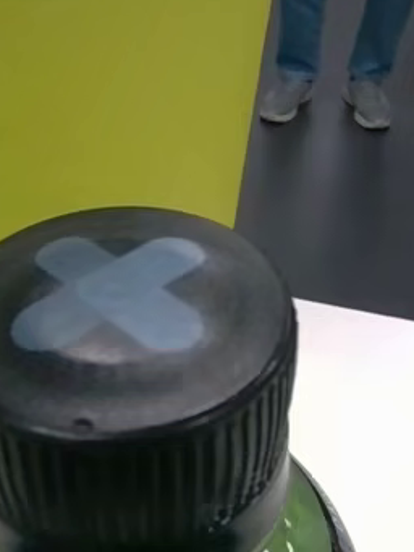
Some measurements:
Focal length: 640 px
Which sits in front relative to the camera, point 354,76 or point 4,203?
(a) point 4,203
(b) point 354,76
a
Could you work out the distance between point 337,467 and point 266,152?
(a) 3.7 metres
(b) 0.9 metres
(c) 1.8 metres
c
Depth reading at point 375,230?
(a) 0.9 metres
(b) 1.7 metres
b
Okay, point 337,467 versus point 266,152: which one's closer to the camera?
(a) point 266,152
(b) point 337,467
b
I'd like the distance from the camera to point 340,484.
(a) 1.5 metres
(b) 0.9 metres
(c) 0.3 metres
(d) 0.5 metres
c
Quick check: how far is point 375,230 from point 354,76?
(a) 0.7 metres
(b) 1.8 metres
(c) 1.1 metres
a
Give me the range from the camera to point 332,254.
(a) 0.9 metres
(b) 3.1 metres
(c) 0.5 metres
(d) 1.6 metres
d
